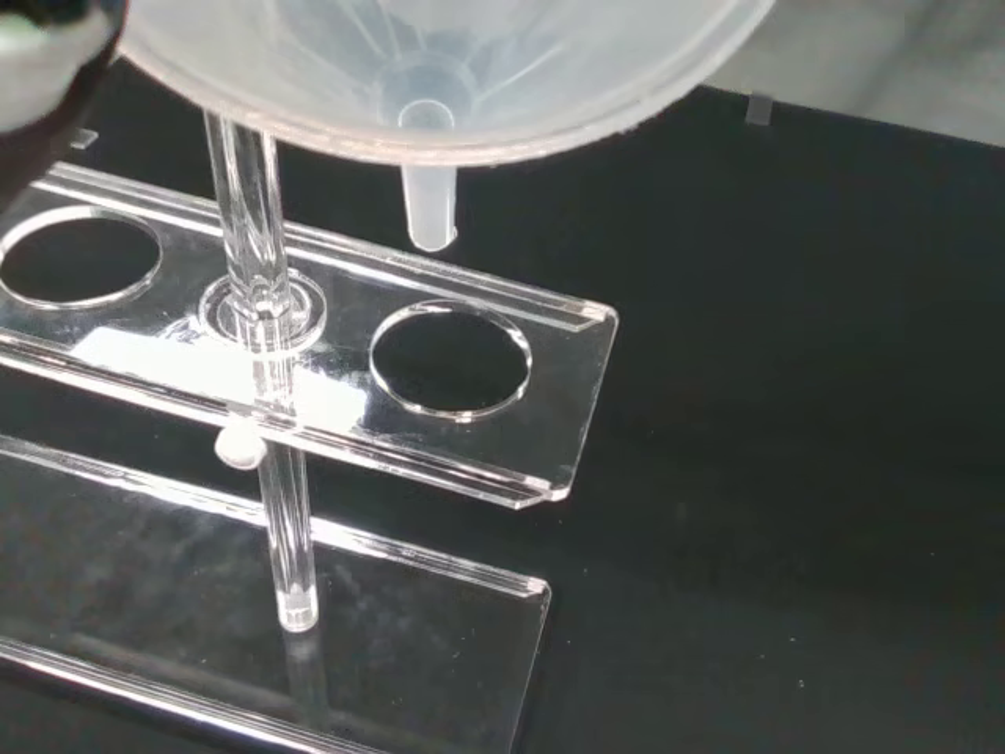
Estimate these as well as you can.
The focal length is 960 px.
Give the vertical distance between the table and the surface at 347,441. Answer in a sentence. It's 7.0 inches up.
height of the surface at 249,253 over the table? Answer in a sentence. Its height is 8.0 inches.
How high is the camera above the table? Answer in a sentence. It's 14.6 inches up.
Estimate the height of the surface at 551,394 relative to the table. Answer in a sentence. Its height is 7.1 inches.
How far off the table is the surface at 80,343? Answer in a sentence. Its height is 7.2 inches.
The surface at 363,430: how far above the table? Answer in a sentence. It's 7.1 inches up.
